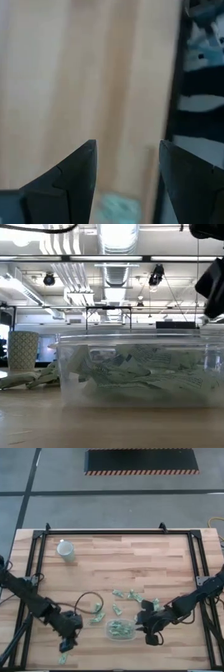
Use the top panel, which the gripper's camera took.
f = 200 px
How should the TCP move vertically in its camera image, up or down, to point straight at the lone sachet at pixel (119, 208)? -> down
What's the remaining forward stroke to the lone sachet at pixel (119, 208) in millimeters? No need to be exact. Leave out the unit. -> 69
